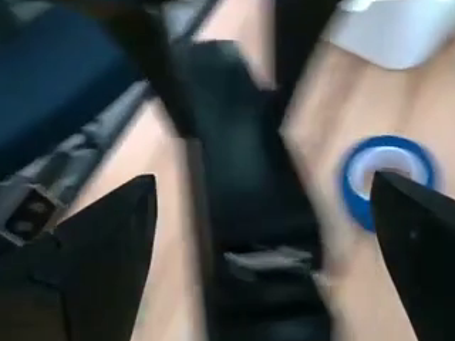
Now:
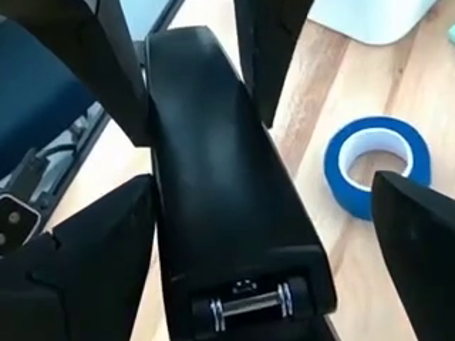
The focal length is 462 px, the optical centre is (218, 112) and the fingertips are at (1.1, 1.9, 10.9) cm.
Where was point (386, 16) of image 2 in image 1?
[404, 43]
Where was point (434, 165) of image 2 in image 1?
[444, 182]
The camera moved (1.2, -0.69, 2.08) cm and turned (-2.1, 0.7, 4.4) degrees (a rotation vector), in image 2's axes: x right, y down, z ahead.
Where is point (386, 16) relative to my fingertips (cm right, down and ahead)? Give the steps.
In image 1: (404, 43)
Lens distortion: small
With the camera's turn undone = (404, 43) rotated by (2.1, -0.7, -4.4) degrees = (392, 12)
Shift in x = 392 − 386 = 6 px, too small to triangulate
Depth ≈ 32.8 cm
Right of the camera = (x − centre x) × depth / focal length = (386 − 218) × 32.8 / 462 = 11.9 cm
Down from the camera = (y − centre y) × depth / focal length = (16 − 112) × 32.8 / 462 = -6.8 cm
From the fingertips = (right, down, depth) − fingertips = (11.9, -6.8, 32.8) − (1.1, 1.9, 10.9) = (10.8, -8.7, 21.9) cm
Would closing now pinch that exact spot? no
